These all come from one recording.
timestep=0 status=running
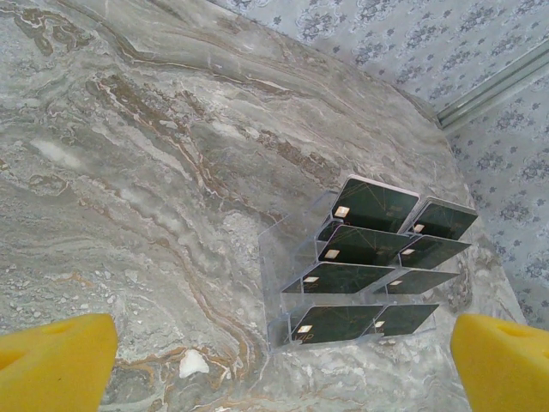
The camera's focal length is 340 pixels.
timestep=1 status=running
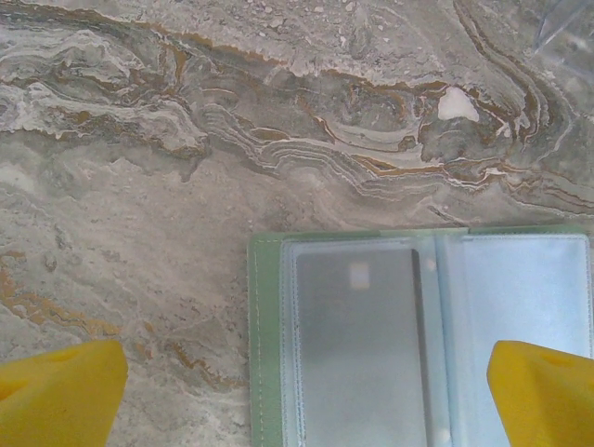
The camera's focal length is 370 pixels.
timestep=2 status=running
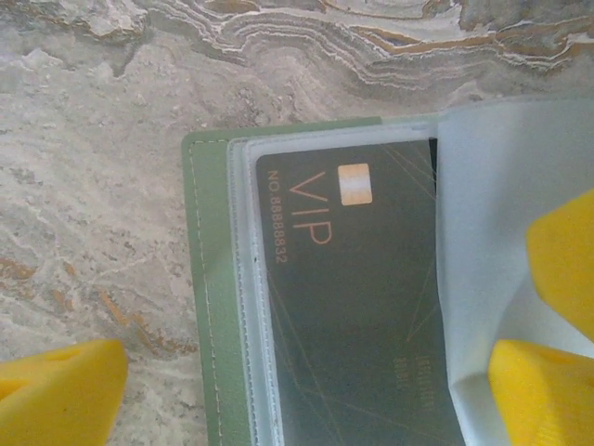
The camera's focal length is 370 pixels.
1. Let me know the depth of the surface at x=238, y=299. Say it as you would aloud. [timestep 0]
Two hundred seventy-seven millimetres
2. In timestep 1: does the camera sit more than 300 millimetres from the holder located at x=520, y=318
No
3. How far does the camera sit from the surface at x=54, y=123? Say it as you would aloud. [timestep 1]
One hundred fifty-four millimetres
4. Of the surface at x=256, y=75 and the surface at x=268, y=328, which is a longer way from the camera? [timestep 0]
The surface at x=256, y=75
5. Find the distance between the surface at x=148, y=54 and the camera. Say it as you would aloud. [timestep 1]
One hundred sixty-three millimetres
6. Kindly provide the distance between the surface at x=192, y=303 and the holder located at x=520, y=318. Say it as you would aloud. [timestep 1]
One hundred forty-eight millimetres
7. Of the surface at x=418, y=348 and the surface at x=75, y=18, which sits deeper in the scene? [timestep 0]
The surface at x=418, y=348
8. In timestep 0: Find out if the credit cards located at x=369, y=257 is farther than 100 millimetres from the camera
Yes
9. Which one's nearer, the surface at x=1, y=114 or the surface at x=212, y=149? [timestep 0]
The surface at x=1, y=114
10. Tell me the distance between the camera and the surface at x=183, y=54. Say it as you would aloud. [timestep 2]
One hundred fifteen millimetres
